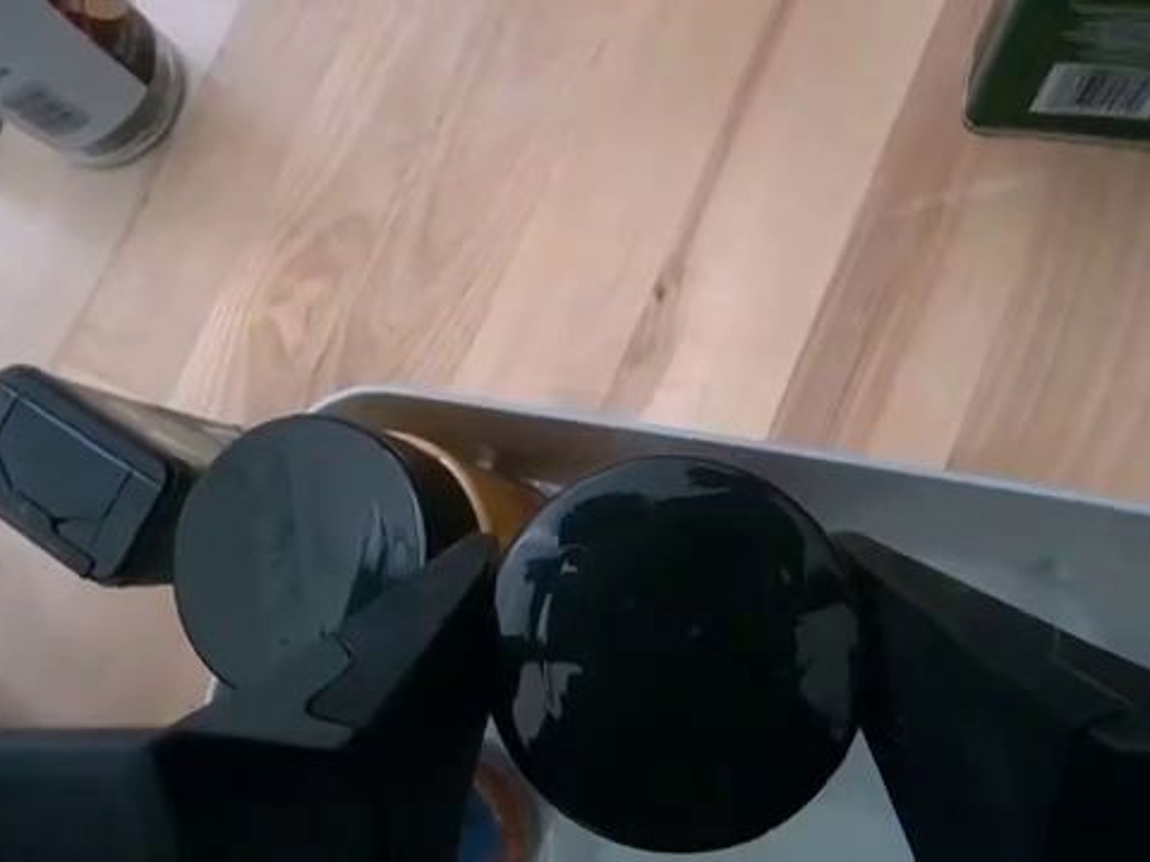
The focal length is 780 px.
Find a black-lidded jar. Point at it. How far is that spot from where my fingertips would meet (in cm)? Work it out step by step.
Where the fingertips would meet: pixel (655, 573), depth ~ 11.0 cm
Black-lidded jar: pixel (674, 578), depth ~ 8.4 cm
Ahead = object depth - fingertip depth = 8.4 - 11.0 = -2.6 cm
Right of the fingertips ~ 0.0 cm
Down from the fingertips ~ -0.4 cm
Distance = sqrt(ahead**2 + right**2 + down**2) = sqrt((-2.6)**2 + 0.0**2 + (-0.4)**2) = 2.6 cm
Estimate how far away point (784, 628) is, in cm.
8.3
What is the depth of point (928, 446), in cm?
20.9
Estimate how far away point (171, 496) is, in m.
0.163
